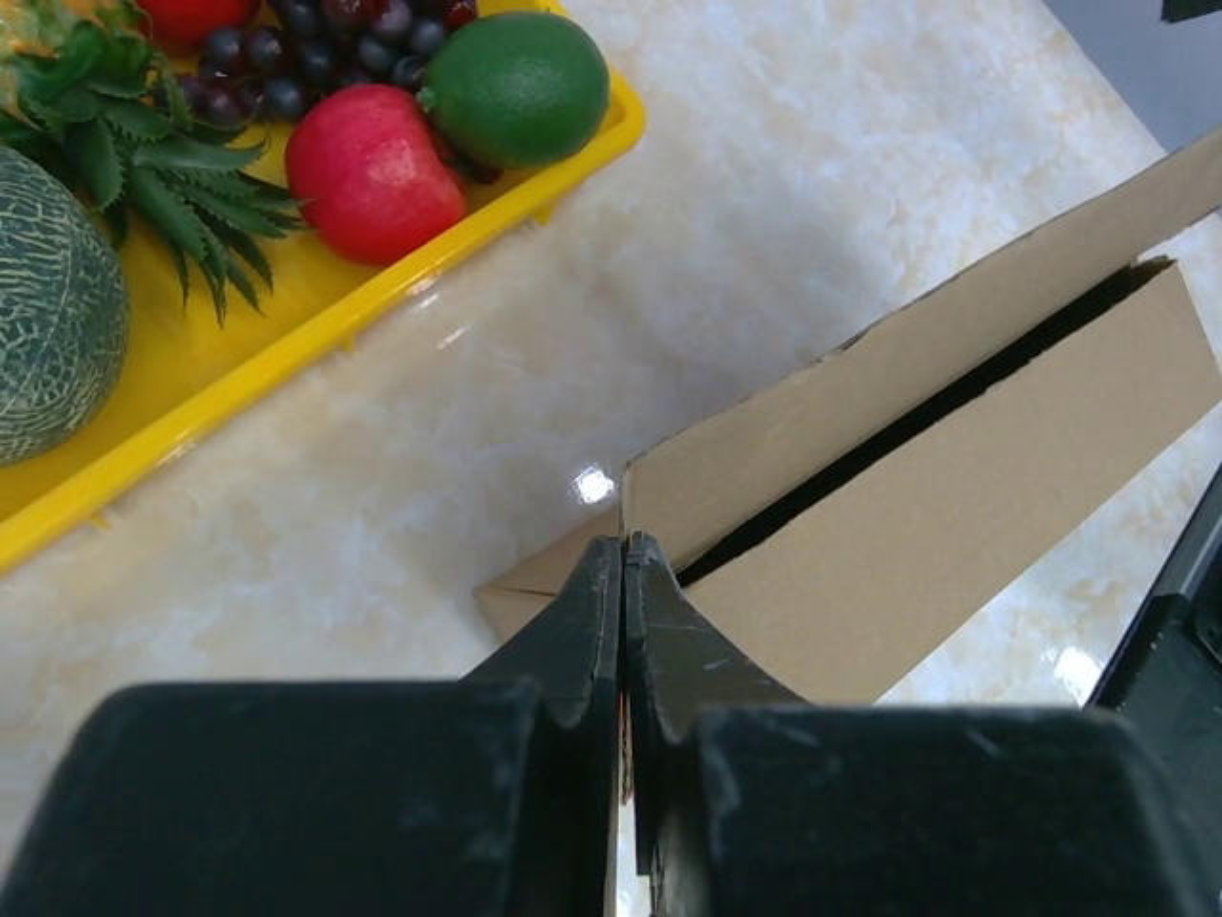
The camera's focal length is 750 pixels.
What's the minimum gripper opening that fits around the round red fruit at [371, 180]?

6.2 cm

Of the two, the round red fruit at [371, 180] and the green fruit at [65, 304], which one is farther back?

the round red fruit

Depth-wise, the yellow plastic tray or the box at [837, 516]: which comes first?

the box

